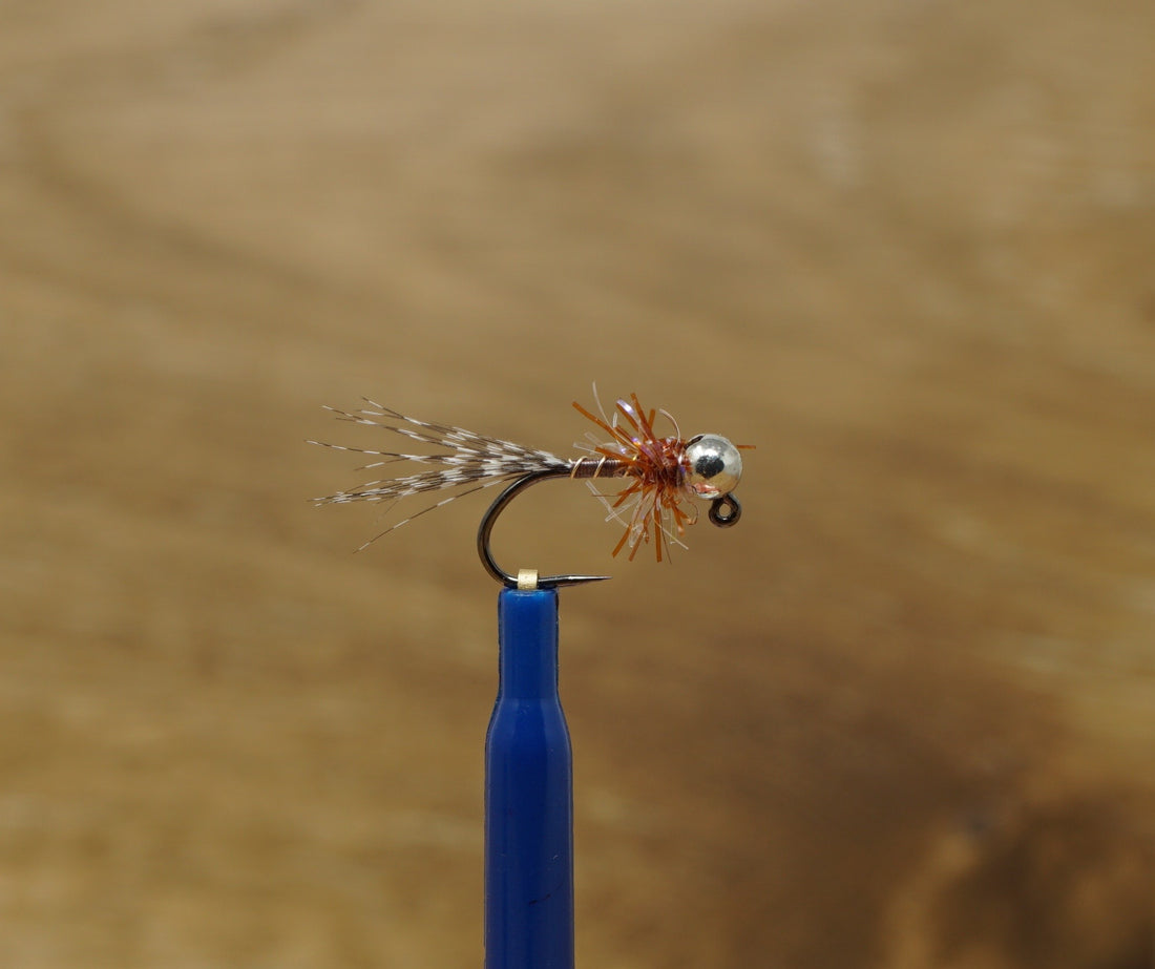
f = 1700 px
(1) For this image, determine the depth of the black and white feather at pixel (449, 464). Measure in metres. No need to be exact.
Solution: ~0.09m
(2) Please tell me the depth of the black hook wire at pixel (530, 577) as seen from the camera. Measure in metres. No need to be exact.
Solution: ~0.08m
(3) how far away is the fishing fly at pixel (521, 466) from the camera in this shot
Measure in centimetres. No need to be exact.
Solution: ~9cm
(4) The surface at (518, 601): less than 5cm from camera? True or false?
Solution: false
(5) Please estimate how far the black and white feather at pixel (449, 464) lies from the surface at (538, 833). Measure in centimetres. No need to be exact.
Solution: ~2cm
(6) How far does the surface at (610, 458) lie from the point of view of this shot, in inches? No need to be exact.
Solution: ~3in
